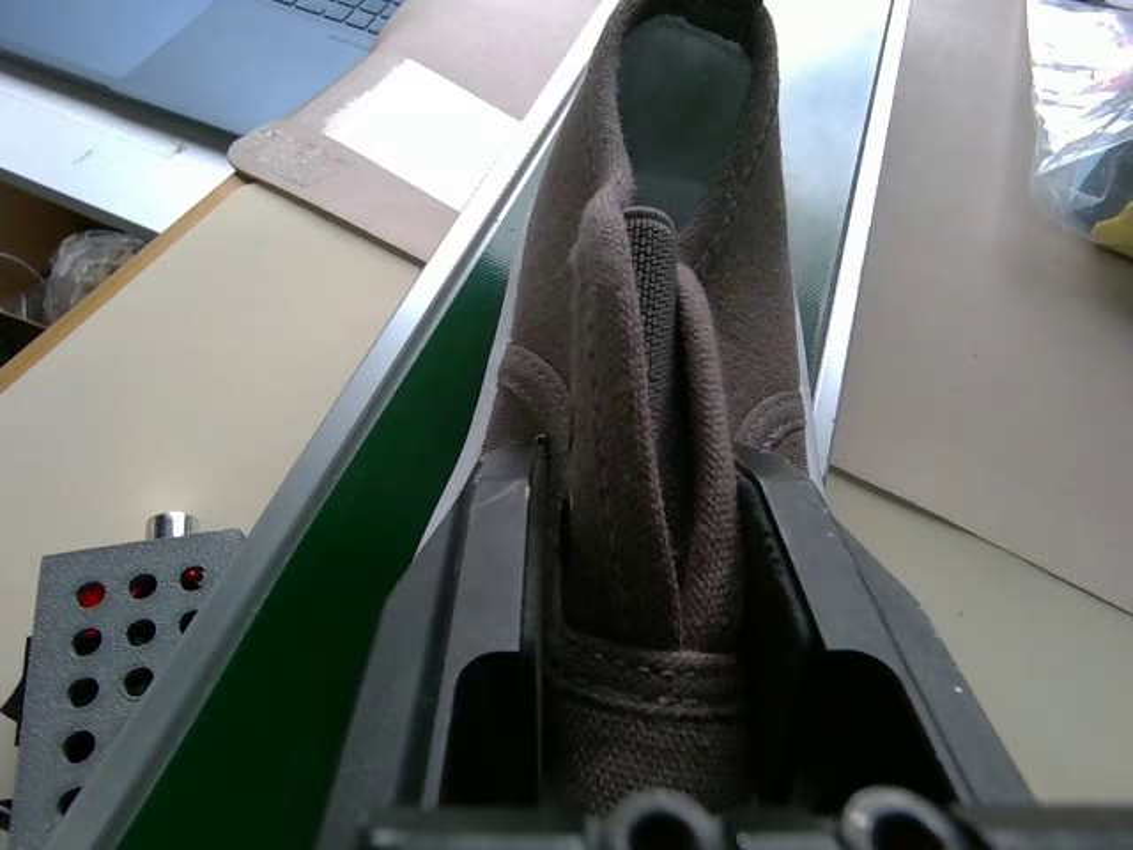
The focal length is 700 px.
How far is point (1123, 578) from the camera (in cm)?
21.9
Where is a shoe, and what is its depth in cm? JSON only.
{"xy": [650, 358], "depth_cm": 8.0}
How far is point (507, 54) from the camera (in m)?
0.296
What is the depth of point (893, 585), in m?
0.066
